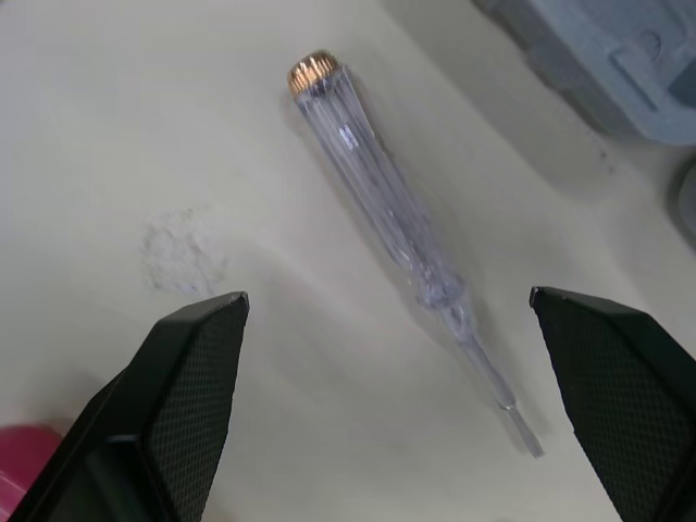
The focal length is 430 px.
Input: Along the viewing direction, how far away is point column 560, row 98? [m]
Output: Estimated at 0.102 m.
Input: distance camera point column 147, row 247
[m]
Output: Around 0.109 m.
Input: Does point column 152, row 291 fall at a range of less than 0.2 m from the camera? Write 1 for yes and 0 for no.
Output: 1
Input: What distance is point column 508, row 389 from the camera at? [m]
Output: The camera is 0.118 m from point column 508, row 389.
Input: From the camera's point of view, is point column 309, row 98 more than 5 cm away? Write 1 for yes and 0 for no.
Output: 1
